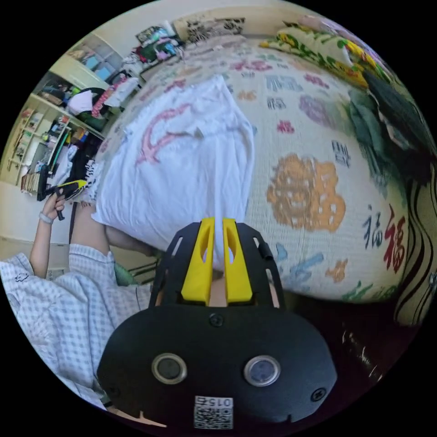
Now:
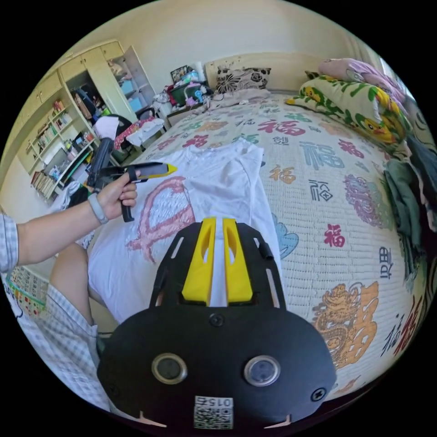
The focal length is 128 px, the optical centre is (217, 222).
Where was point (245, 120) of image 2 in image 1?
[217, 63]
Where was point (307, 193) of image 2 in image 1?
[264, 105]
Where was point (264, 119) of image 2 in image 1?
[236, 60]
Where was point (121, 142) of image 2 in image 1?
[100, 108]
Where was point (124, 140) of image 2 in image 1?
[103, 106]
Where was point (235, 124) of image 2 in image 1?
[209, 67]
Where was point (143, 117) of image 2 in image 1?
[115, 81]
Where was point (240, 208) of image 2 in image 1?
[216, 117]
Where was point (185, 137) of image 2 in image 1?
[164, 85]
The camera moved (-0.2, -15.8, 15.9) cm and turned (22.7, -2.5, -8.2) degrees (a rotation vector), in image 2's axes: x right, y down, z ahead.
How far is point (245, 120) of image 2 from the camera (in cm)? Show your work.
In image 1: (217, 63)
Lens distortion: too large to triangulate
Estimated depth ≈ 63.2 cm
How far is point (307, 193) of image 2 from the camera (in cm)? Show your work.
In image 1: (264, 105)
Lens distortion: too large to triangulate
Estimated depth ≈ 27.8 cm
